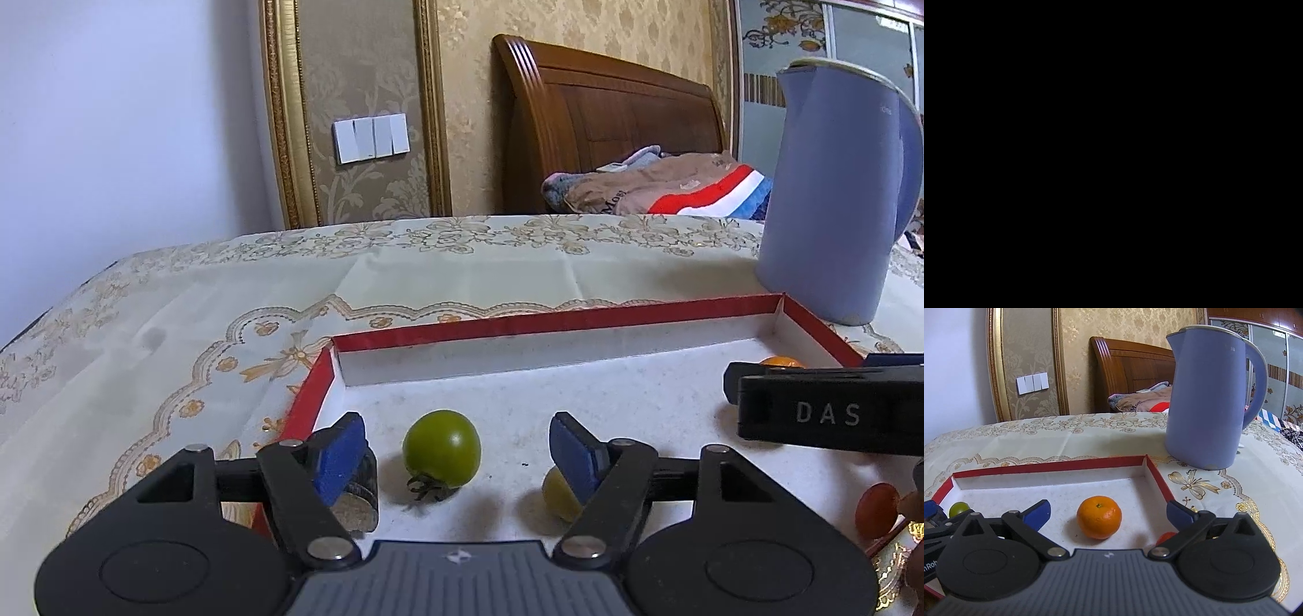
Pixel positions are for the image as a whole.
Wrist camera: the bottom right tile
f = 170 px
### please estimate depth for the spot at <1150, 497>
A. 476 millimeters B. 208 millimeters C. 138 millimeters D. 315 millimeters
B

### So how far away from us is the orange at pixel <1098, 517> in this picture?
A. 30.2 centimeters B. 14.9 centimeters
B

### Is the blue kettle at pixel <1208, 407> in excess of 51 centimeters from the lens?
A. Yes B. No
B

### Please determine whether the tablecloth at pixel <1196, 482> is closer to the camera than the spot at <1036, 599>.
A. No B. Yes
A

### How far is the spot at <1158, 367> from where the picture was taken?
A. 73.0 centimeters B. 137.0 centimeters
B

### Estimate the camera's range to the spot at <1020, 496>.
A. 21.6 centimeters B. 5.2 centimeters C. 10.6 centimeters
A

